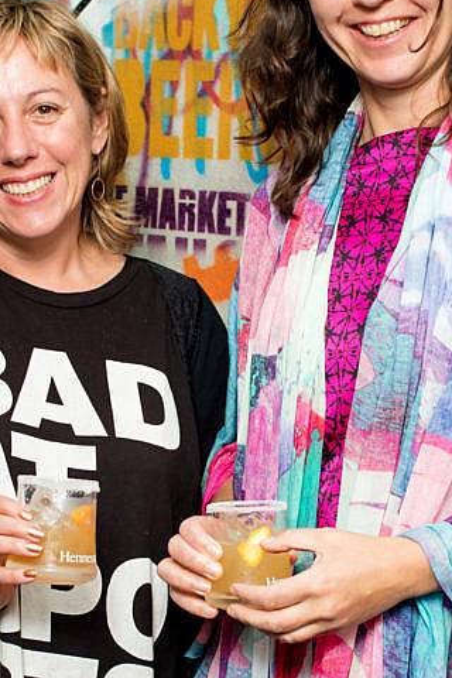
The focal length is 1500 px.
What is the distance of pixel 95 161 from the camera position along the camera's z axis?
211 cm

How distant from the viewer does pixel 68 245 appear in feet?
6.69

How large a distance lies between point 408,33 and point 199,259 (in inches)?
29.2

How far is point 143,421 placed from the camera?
193 centimetres

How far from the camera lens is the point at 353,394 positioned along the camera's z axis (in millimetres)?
1738

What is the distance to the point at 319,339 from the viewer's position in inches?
69.9

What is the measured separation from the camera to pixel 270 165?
2263 millimetres

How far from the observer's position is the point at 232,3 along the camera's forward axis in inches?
91.1

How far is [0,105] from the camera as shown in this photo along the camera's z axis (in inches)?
77.5

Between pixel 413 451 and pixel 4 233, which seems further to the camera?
pixel 4 233

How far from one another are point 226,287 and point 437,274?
73 cm

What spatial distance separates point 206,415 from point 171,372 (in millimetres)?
90

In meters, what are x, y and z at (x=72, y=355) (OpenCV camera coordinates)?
(-0.20, 0.02, 1.93)

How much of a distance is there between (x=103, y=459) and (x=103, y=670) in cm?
27

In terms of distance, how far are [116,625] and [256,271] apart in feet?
1.61

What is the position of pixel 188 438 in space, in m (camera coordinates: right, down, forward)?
(-0.05, 0.13, 1.97)

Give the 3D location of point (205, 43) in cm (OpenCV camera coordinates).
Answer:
(-3, -45, 236)

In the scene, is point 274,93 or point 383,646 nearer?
point 383,646

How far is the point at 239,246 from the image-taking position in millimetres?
2338

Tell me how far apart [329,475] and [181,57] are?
882 mm
